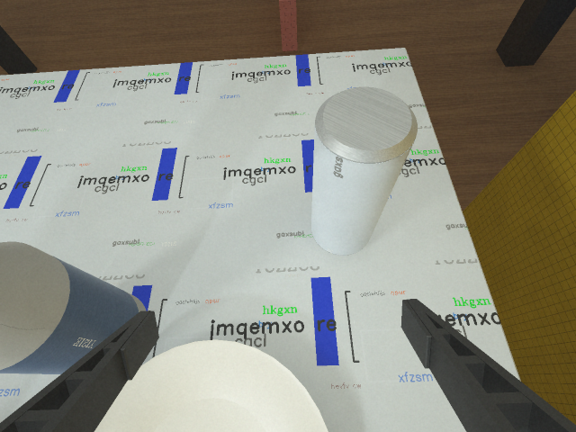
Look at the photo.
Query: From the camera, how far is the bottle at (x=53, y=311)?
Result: 15.2 centimeters
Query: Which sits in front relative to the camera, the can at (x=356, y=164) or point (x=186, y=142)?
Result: the can at (x=356, y=164)
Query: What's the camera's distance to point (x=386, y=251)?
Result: 26.3 centimeters
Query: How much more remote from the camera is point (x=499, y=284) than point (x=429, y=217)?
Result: 40.6 centimeters
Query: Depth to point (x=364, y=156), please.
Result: 14.7 centimeters
